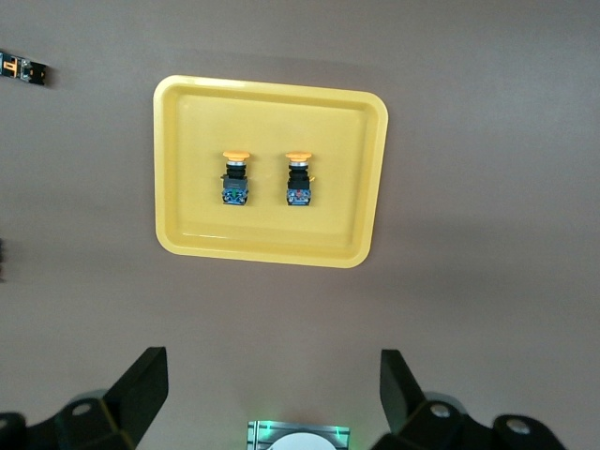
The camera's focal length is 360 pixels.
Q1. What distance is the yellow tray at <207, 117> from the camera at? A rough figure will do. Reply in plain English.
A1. Seen from the camera, the yellow tray at <207, 117> lies at a depth of 54 cm.

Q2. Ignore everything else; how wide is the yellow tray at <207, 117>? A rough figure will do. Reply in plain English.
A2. The span of the yellow tray at <207, 117> from edge to edge is 33 cm.

